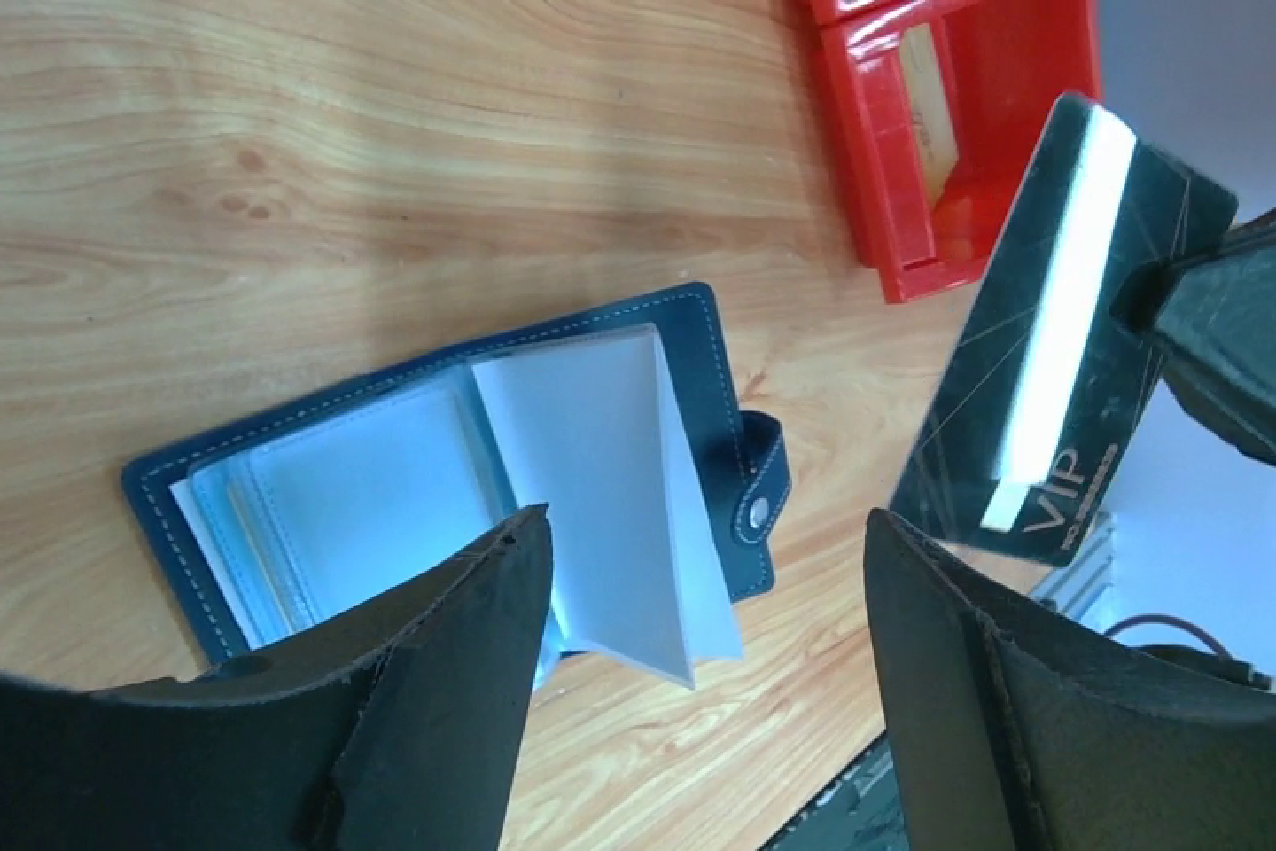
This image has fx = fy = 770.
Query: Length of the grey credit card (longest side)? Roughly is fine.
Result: 3 inches
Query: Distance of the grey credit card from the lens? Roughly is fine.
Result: 6 inches
